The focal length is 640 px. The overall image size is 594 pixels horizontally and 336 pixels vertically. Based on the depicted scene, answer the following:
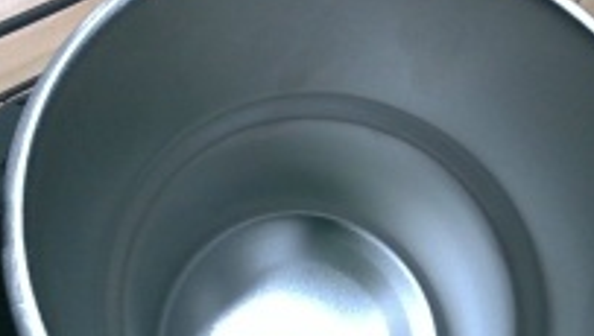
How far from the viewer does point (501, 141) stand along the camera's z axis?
95mm

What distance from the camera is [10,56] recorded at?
0.307 meters

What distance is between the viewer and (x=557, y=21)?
0.080 meters

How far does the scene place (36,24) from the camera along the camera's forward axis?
317mm

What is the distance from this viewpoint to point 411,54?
0.311 ft

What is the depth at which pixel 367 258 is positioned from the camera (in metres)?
0.125

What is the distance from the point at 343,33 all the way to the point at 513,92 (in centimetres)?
2.6

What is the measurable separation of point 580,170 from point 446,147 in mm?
23

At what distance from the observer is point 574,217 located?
0.087 meters

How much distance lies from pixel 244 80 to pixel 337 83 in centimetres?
1.5

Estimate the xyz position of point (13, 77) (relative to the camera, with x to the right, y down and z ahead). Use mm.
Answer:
(-134, -43, 302)

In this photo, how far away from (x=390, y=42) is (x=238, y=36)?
0.023 metres

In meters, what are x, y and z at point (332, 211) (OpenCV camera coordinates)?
(0.007, 0.008, 0.125)

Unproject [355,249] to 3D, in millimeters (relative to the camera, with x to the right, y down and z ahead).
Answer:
(12, 16, 125)

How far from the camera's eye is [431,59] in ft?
0.309

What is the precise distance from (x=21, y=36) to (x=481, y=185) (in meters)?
0.277

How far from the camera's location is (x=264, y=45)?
0.092 meters

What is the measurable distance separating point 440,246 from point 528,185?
1.00 inches
